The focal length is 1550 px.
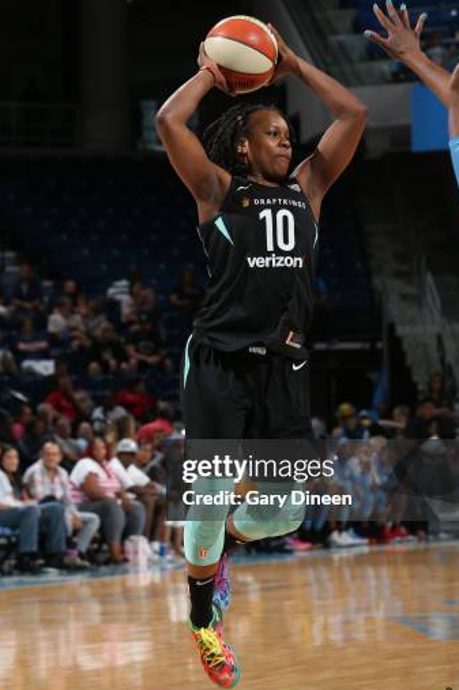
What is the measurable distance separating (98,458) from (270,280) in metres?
9.69

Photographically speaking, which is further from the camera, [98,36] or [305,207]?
[98,36]

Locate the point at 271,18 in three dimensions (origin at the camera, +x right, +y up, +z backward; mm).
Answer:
(664, 5126, -24330)

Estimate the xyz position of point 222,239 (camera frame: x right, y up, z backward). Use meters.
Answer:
(-0.03, 0.40, -5.91)

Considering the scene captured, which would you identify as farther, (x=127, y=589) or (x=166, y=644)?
(x=127, y=589)

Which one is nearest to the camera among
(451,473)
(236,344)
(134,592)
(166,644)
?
(236,344)

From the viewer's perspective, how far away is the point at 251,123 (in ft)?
19.9

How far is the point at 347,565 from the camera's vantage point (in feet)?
49.6

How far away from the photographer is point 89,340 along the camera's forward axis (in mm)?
18610

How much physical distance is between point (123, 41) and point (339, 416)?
10575 millimetres

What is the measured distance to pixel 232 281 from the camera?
19.3 ft

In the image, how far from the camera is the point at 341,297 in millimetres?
22388

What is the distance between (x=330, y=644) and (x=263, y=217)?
160 inches

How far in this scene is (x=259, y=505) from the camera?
615 cm

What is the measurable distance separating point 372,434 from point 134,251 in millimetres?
6159

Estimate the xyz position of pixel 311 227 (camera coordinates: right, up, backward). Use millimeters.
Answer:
(318, 459, -6030)

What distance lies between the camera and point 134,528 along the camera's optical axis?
15591 mm

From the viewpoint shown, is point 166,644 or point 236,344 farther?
point 166,644

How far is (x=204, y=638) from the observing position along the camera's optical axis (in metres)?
6.14

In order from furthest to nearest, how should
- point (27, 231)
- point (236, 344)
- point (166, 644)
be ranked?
point (27, 231)
point (166, 644)
point (236, 344)

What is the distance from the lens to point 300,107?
2319 cm

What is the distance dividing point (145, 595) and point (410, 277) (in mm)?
13090

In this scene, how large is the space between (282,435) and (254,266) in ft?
2.18
